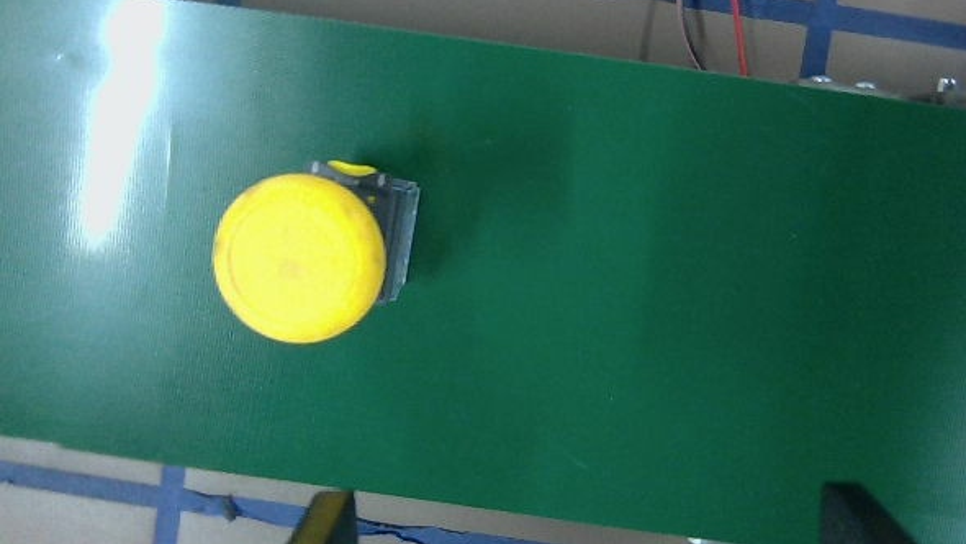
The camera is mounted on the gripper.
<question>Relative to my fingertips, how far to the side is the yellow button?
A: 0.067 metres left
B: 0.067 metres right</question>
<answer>A: 0.067 metres left</answer>
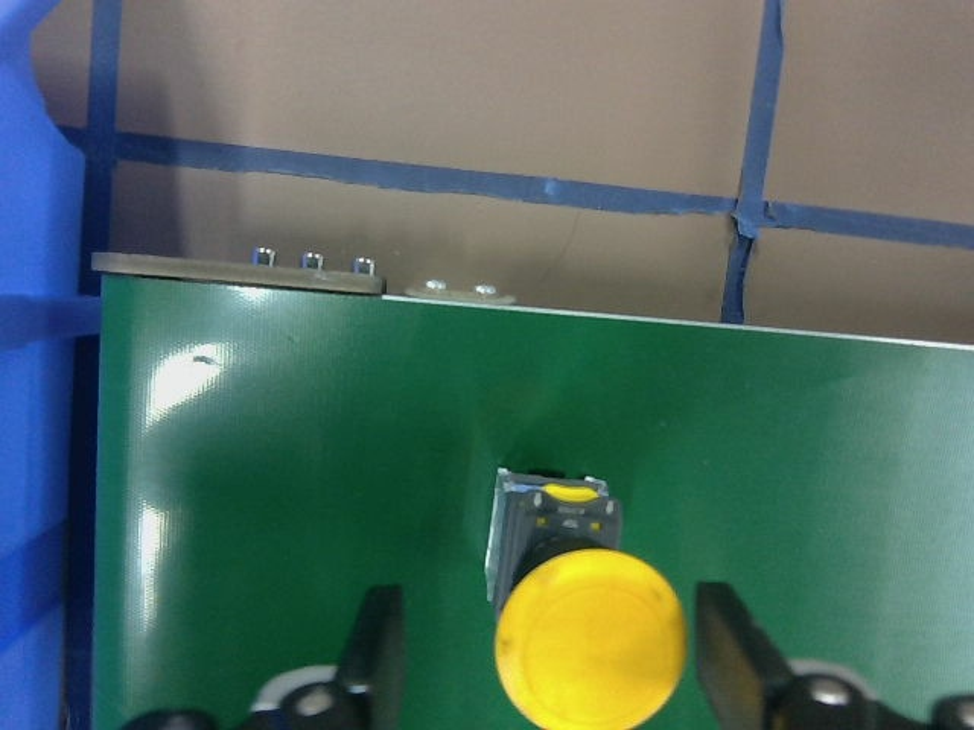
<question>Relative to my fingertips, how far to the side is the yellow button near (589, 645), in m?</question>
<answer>0.009 metres right.</answer>
